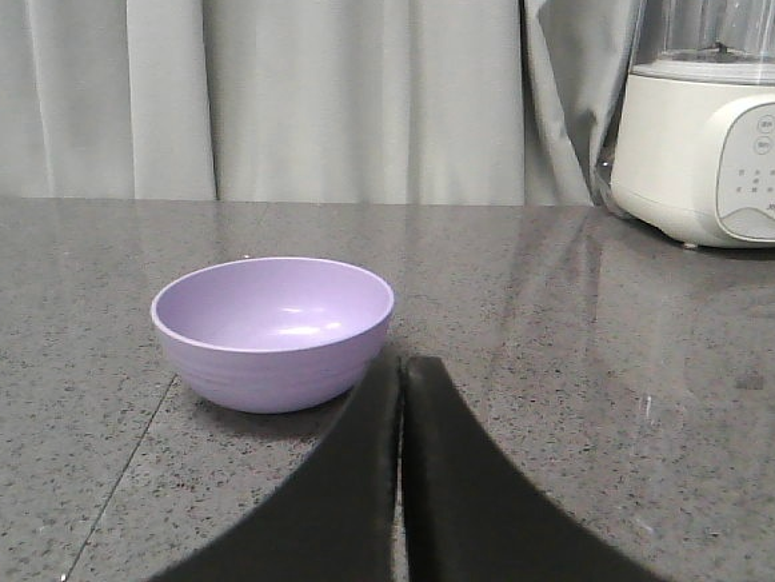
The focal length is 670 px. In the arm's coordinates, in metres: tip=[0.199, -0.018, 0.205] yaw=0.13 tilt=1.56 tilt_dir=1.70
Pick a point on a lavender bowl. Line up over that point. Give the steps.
Lavender bowl: at (267, 334)
Going straight down, the gripper lands: below the image
Error right in the image ≈ -0.070 m
Error up in the image ≈ 0.276 m
Image right, in the arm's axes = (cos(yaw), sin(yaw)) = (cos(0.13), sin(0.13)) = (0.992, 0.130)
Image up, in the arm's axes = (-sin(yaw), cos(yaw)) = (-0.130, 0.992)
Move = error right * image right + error up * image up = -0.070 * (0.992, 0.130) + 0.276 * (-0.130, 0.992) = (-0.105, 0.265) m
New position = tip + move = (0.199, -0.018) + (-0.105, 0.265) = (0.094, 0.247) m
Length of the move = sqrt((-0.105)^2 + 0.265^2) = 0.285 m
Already lined up (within 0.02 m)? 0.285 >= 0.02, so no
